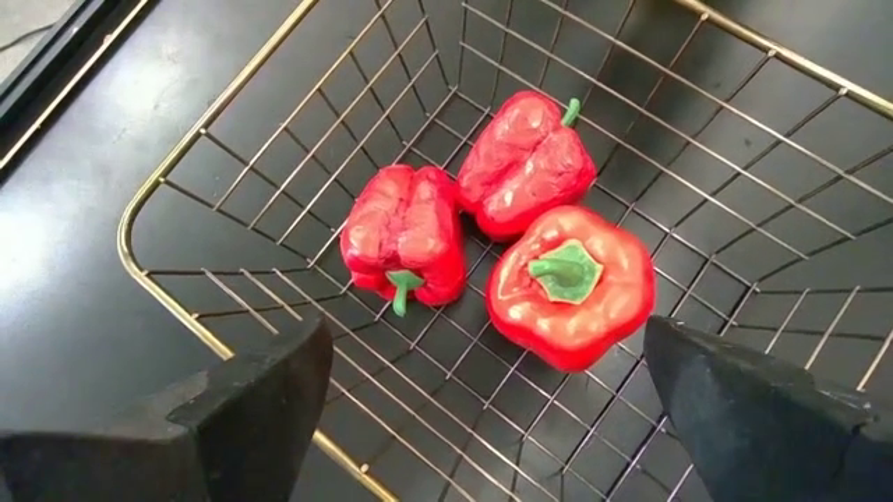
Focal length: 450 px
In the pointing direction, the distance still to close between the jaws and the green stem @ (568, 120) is 15.6 centimetres.
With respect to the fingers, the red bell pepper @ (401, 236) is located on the left.
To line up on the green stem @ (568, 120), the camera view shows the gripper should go up.
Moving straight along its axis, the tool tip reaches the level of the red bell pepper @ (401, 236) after 12.6 centimetres.
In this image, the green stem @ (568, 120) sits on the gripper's right.
